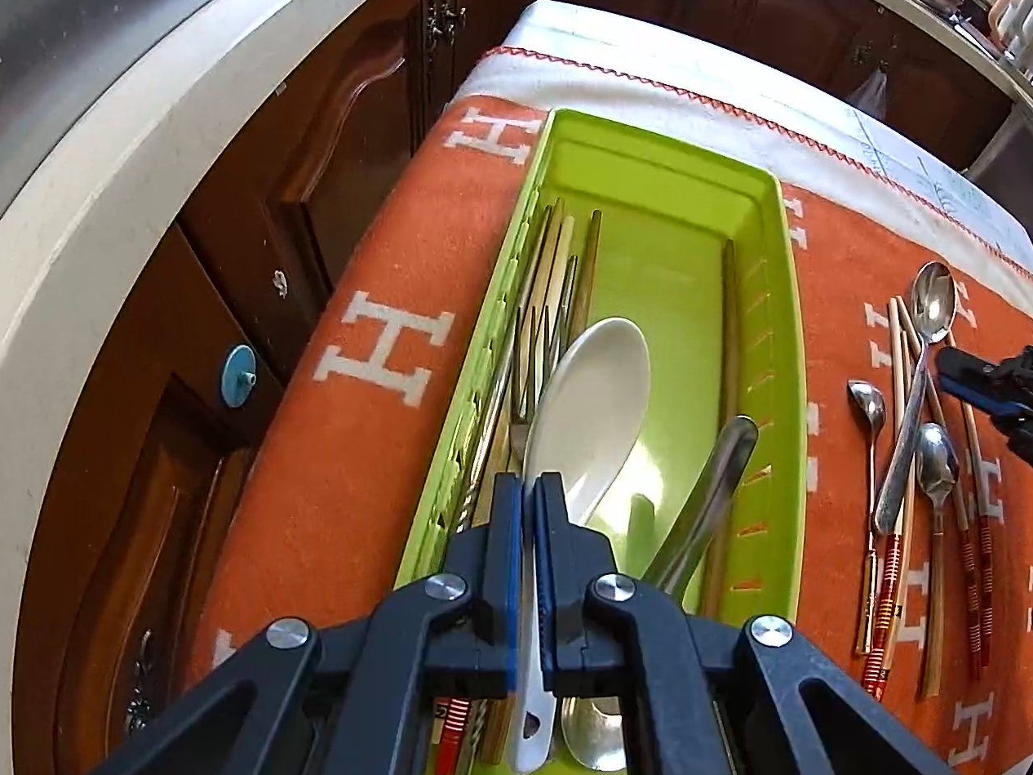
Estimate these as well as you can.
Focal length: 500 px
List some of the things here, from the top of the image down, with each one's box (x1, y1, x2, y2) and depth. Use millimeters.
1. wooden chopstick: [569, 210, 602, 344], 212 mm
2. wooden chopstick: [700, 240, 740, 620], 163 mm
3. metal fork: [509, 256, 578, 465], 201 mm
4. metal spoon: [873, 262, 957, 535], 236 mm
5. metal spoon: [848, 380, 887, 656], 207 mm
6. metal spoon: [561, 416, 759, 773], 133 mm

